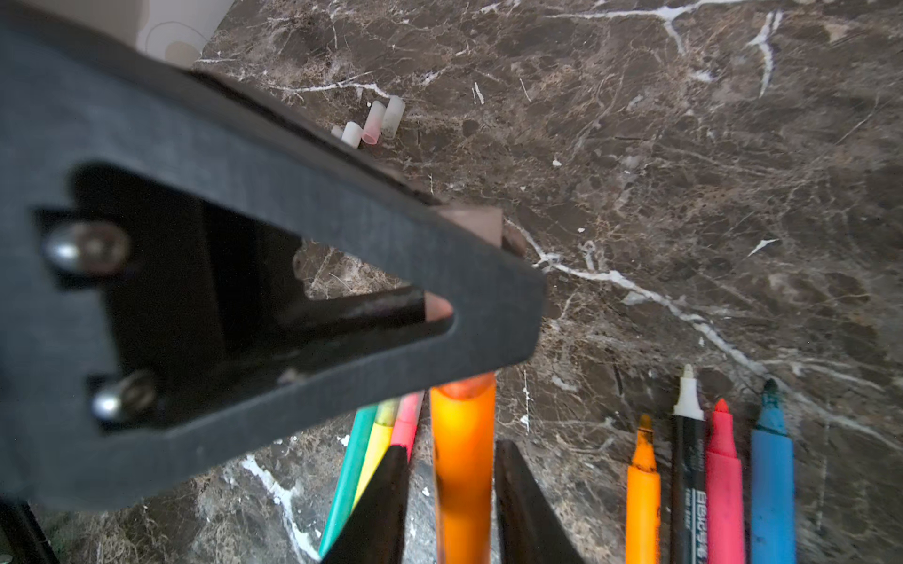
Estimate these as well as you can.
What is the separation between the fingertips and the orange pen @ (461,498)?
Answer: 1.6 centimeters.
